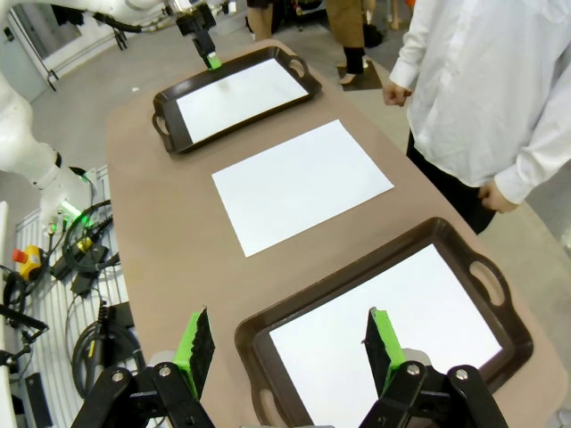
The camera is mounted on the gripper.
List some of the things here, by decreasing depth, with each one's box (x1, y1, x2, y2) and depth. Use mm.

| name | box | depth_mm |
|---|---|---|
| brown tray | [153, 46, 321, 153] | 762 |
| white paper sheet | [177, 59, 308, 143] | 756 |
| white paper sheet | [212, 120, 393, 257] | 597 |
| white paper sheet | [270, 245, 501, 428] | 440 |
| brown tray | [236, 218, 533, 426] | 439 |

